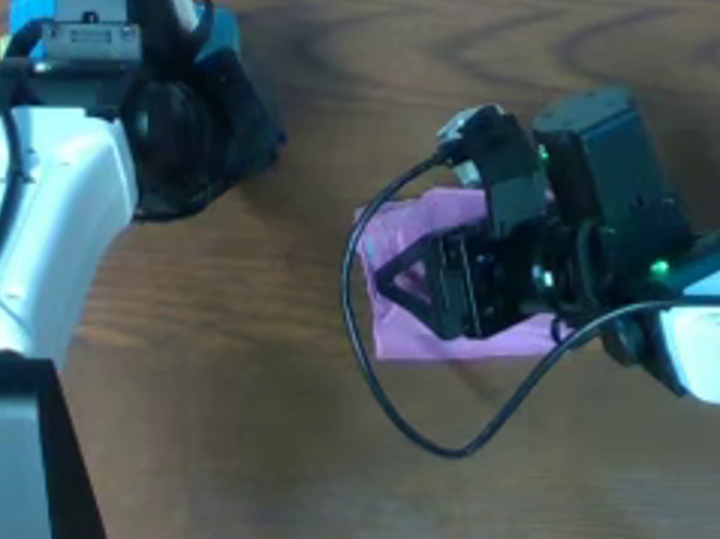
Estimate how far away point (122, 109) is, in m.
0.64
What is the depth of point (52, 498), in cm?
50.9
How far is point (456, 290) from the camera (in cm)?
82.6
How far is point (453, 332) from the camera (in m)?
0.84
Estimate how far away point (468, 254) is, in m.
0.80
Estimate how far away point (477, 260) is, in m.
0.81
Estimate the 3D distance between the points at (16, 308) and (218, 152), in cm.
30.0
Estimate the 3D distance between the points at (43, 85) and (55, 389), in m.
0.21
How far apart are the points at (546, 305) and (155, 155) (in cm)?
24.2
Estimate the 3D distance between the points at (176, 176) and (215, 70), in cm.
7.7
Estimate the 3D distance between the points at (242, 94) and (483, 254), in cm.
17.3
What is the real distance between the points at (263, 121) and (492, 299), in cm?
17.2
